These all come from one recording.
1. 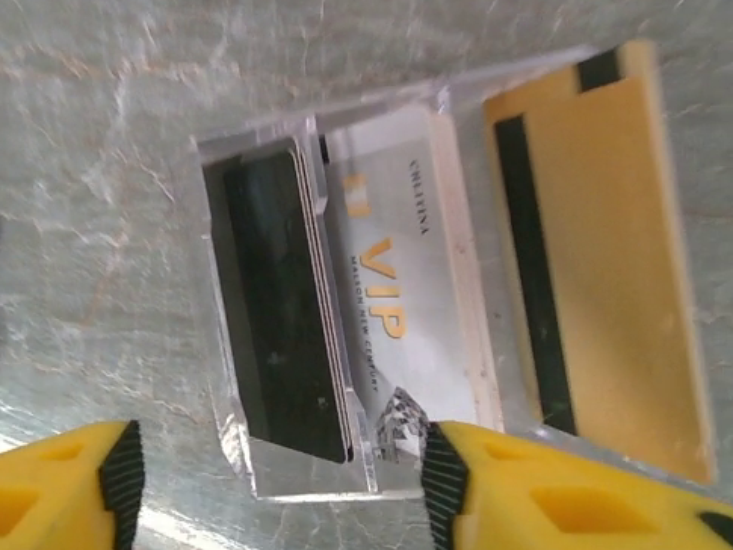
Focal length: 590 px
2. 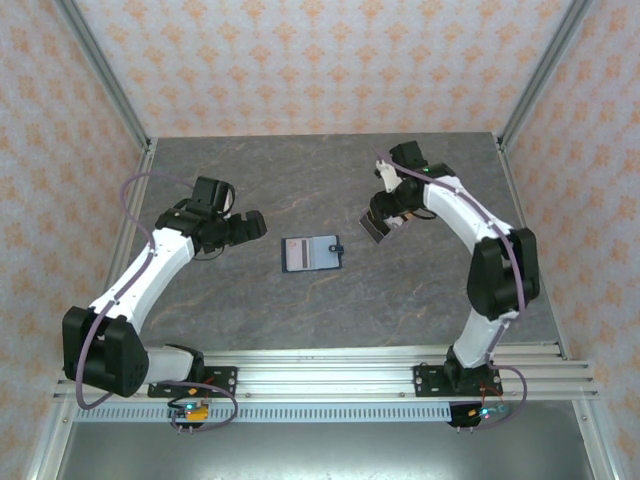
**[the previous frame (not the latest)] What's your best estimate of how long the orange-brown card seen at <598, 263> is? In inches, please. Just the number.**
3.6

